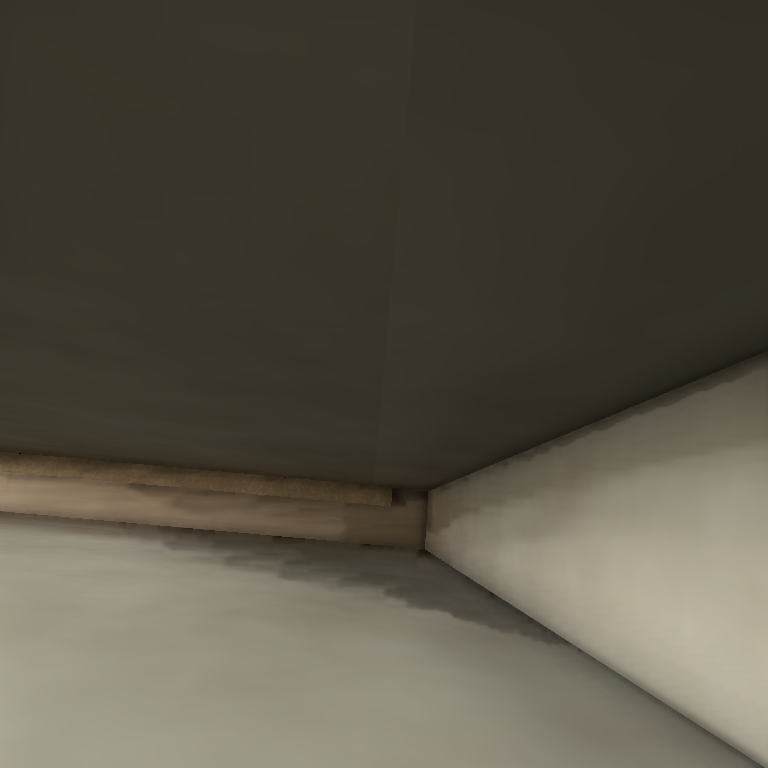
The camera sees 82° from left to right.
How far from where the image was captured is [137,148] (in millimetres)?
100

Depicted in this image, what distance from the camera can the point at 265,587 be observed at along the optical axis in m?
0.418

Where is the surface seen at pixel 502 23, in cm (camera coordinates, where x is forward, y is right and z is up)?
(6.8, 1.9, 5.6)

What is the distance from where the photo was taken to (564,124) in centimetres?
8.5

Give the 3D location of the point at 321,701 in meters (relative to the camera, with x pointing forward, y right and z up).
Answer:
(0.180, -0.026, -0.130)

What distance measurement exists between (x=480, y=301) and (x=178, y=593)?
35.0cm

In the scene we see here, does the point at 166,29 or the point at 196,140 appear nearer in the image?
the point at 166,29

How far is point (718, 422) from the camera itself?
194mm

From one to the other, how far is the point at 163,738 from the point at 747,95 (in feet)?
0.731

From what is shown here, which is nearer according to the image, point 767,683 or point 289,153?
point 289,153

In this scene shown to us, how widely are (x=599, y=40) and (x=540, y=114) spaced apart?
1.5cm

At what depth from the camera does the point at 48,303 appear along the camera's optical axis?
0.620 feet

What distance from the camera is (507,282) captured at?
0.141 metres

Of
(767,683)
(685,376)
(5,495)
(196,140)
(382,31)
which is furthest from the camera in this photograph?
(5,495)

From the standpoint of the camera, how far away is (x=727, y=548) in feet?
0.601

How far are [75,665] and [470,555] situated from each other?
53.2 centimetres

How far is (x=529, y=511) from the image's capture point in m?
0.416

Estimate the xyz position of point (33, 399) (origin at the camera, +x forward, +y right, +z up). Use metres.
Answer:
(0.405, -0.325, -0.014)

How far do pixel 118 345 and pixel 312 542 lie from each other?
900 millimetres

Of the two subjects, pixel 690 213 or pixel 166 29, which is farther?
pixel 690 213

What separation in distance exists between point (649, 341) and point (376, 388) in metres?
0.149

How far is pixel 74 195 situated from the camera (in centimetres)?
11.8

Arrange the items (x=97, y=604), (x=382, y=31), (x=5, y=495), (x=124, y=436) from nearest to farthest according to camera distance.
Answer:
(x=382, y=31), (x=97, y=604), (x=124, y=436), (x=5, y=495)
